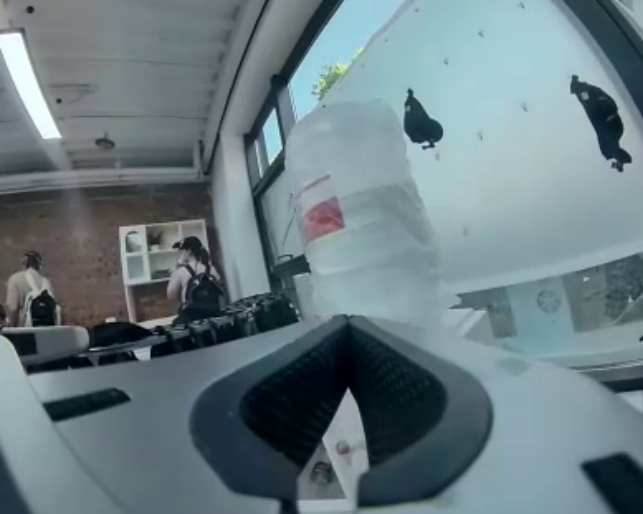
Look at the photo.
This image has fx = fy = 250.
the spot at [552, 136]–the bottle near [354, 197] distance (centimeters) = 66
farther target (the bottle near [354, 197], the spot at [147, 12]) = spot at [147, 12]
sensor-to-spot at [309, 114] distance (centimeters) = 45
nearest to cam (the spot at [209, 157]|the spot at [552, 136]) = spot at [552, 136]
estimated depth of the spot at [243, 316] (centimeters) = 116
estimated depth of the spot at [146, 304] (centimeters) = 282
